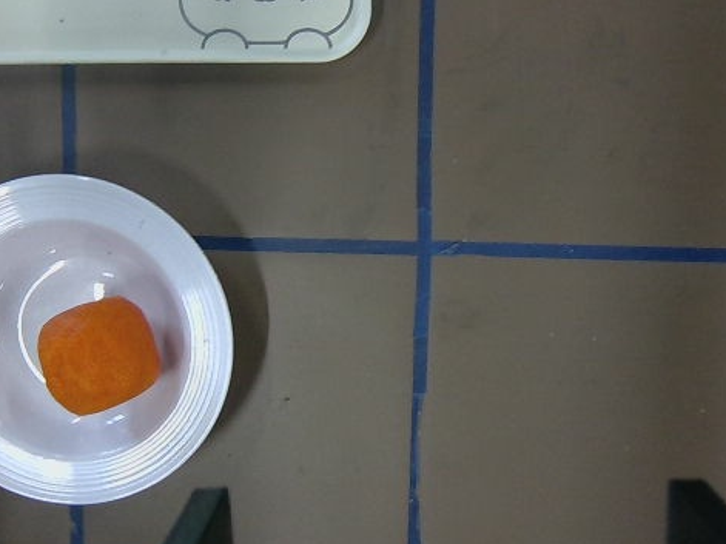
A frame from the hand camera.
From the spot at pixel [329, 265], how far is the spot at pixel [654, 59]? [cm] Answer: 25.7 centimetres
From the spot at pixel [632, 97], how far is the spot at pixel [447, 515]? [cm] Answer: 31.6 centimetres
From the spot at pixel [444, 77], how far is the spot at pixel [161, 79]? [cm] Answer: 19.2 centimetres
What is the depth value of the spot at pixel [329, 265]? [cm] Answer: 49.7 centimetres
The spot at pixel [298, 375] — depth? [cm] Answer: 50.9 centimetres
